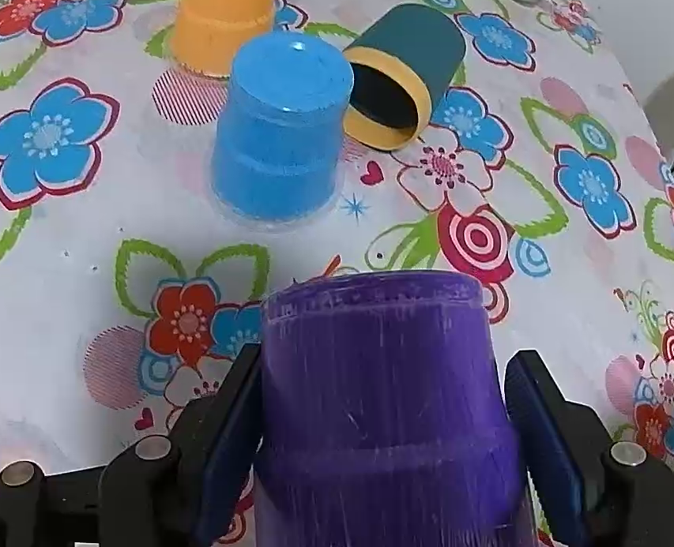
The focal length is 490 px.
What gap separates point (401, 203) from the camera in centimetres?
27.5

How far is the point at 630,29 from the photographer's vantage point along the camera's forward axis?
59.4 cm

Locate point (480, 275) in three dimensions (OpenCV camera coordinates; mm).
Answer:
(81, 2, 265)

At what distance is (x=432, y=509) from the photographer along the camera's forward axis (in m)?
0.08

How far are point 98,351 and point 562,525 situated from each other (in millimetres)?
193

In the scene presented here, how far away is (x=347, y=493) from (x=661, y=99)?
93.8 cm

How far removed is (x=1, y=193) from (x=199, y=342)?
0.461 feet

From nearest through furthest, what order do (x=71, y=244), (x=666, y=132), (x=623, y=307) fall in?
(x=71, y=244), (x=623, y=307), (x=666, y=132)

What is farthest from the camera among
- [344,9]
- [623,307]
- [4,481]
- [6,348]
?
[344,9]

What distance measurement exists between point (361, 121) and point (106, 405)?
8.61 inches

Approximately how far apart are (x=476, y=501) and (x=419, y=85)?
22.4 cm

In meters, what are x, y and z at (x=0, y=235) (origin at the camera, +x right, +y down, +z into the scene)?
(-0.175, -0.015, 0.207)

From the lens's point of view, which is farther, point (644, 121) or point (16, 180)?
point (644, 121)

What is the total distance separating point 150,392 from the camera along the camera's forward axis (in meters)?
0.20

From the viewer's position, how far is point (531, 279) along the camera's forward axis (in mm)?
272

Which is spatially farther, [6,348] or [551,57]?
[551,57]

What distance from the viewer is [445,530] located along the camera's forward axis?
7.7 centimetres

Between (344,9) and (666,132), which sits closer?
(344,9)

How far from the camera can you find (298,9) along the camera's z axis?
34.2 cm

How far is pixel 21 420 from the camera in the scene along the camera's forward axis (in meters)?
0.17

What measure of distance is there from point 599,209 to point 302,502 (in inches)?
12.53

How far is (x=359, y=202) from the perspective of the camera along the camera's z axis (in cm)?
26.8

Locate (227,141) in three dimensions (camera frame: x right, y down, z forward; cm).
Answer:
(-5.0, -5.8, 20.9)
